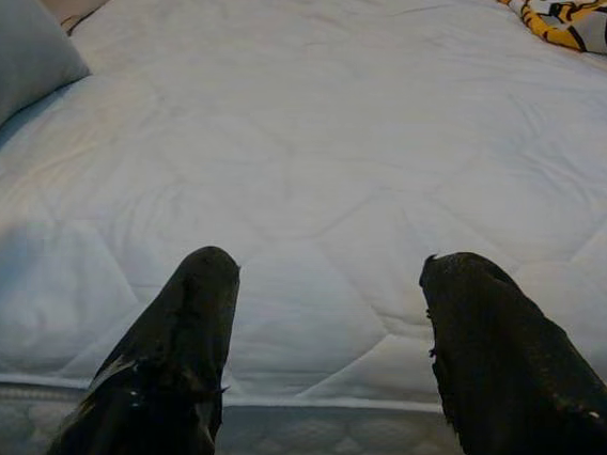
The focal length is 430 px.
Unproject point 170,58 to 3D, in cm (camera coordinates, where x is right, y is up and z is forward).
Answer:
(-18.9, 24.1, 61.3)

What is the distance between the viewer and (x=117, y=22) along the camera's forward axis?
75.3 centimetres

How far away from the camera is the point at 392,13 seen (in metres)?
0.715

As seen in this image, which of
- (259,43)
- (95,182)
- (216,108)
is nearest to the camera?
(95,182)

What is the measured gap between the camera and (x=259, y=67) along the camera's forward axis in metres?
0.572

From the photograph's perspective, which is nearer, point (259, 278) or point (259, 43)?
point (259, 278)

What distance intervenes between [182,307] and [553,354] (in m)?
0.060

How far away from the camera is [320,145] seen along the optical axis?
42.6cm

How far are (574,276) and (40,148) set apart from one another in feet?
1.641

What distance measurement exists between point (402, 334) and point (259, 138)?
24.3 cm

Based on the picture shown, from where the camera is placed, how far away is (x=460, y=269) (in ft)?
0.296

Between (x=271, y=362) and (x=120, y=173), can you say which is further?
(x=120, y=173)

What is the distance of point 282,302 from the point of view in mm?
313

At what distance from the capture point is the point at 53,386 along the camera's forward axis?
0.330 m

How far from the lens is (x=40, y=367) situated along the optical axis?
323 millimetres

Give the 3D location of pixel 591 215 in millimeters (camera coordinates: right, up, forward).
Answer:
(230, 10, 344)

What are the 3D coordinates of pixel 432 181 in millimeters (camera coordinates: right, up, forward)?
(113, 41, 379)

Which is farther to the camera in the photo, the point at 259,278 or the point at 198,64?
the point at 198,64

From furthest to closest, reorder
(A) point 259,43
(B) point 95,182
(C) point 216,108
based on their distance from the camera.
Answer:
(A) point 259,43, (C) point 216,108, (B) point 95,182

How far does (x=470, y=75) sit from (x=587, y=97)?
0.418 ft

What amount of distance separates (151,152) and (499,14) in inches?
22.81

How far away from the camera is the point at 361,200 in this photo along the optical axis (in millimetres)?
364
